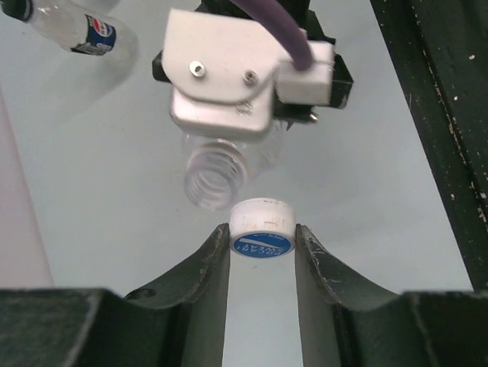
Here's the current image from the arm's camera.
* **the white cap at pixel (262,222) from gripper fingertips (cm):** 2.0
